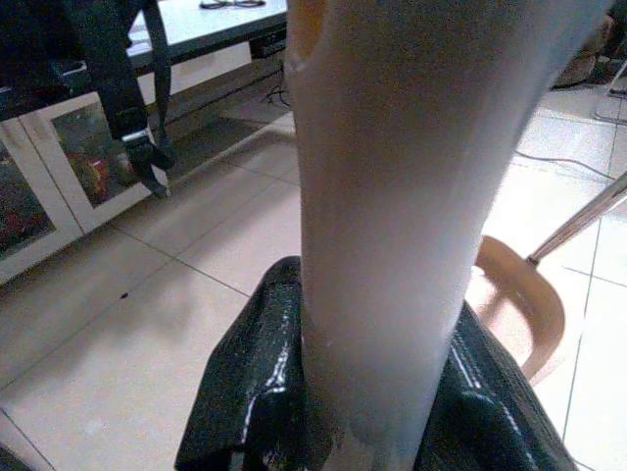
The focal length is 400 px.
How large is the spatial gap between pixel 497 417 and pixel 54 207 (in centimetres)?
128.2

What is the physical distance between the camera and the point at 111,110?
1.365 feet

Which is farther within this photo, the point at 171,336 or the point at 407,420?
the point at 171,336

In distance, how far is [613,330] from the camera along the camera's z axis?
889 millimetres

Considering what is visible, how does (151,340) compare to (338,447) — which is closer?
(338,447)

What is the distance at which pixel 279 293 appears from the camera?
0.066 m

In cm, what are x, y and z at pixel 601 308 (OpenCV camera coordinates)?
(67.3, 16.7, 93.1)

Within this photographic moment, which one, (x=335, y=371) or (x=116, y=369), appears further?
(x=116, y=369)

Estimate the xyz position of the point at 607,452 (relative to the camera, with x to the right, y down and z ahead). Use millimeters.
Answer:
(531, 389, 721)

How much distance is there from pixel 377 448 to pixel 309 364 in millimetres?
16

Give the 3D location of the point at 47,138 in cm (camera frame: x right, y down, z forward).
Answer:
(-68.5, -25.2, 101.9)

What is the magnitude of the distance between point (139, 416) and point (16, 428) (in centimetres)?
25.1

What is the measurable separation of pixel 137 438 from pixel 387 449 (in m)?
0.882

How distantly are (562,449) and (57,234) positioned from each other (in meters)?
1.314

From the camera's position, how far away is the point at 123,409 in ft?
2.696

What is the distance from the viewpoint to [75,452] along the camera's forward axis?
0.771 meters

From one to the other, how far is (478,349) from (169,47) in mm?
591

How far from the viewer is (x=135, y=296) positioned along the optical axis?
104.4cm

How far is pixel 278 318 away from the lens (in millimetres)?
62

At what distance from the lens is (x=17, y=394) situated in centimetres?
86.4

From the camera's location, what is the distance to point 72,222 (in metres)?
1.151
